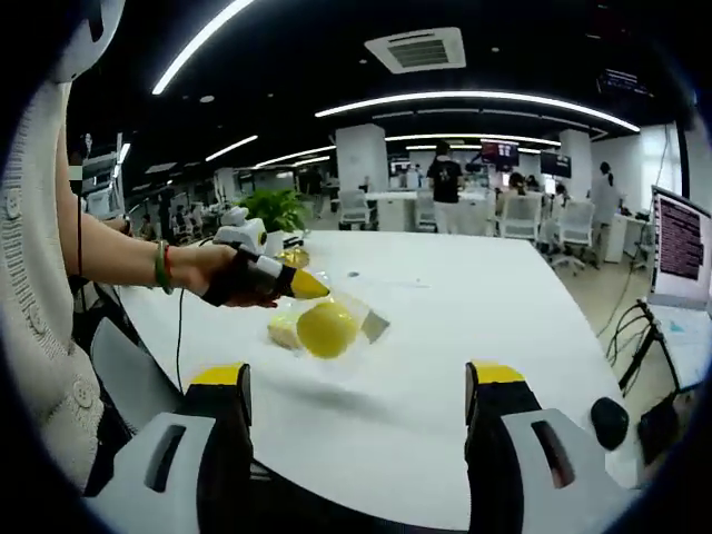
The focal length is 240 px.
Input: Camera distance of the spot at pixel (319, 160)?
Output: 543.6 centimeters.
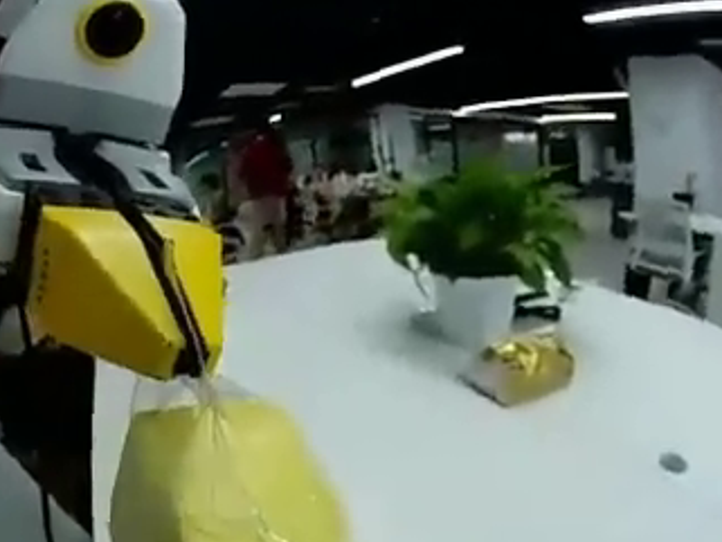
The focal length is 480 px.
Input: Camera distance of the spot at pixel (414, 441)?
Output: 53.9 centimeters.
